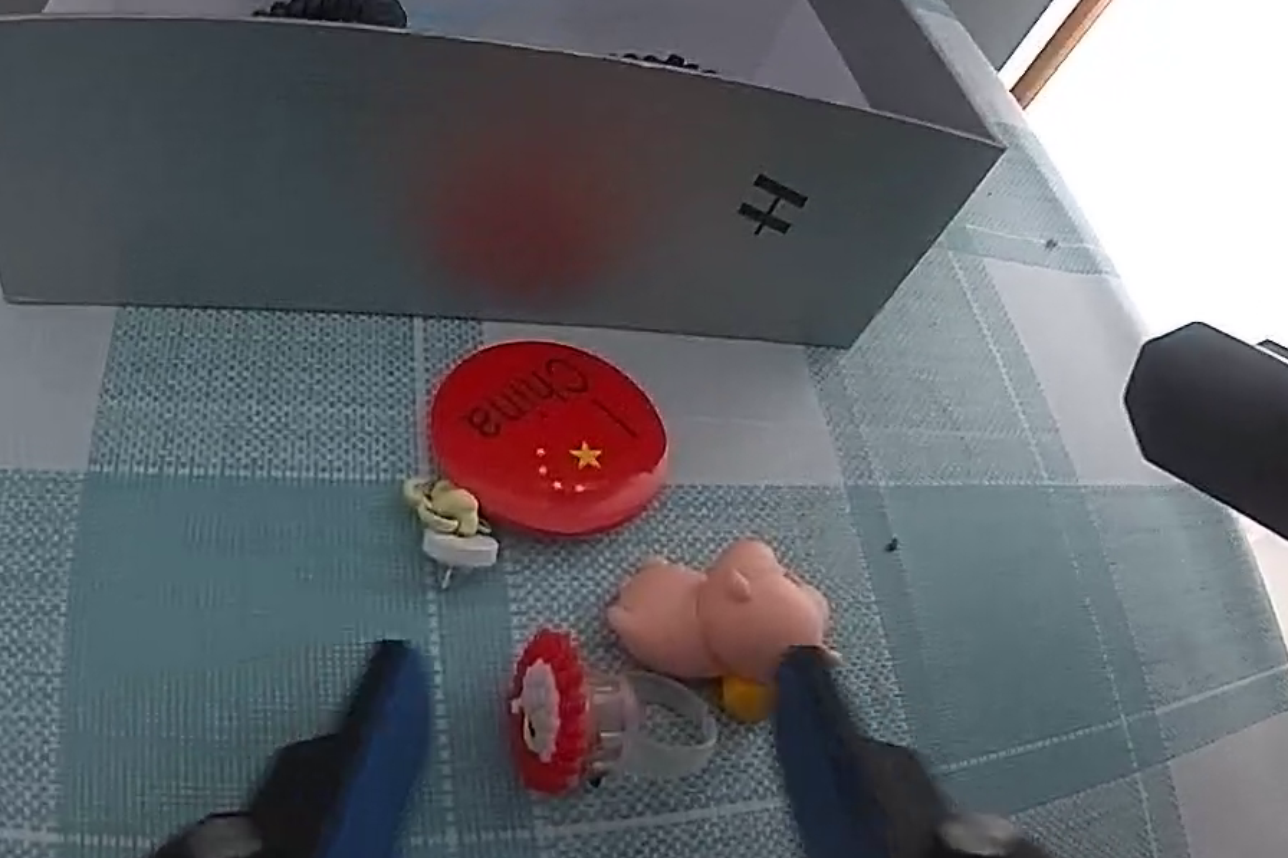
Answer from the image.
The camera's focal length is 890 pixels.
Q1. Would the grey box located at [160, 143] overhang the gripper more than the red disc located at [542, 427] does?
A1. yes

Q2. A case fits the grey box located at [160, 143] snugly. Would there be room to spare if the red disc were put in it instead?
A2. yes

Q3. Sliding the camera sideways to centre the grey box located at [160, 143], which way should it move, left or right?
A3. left

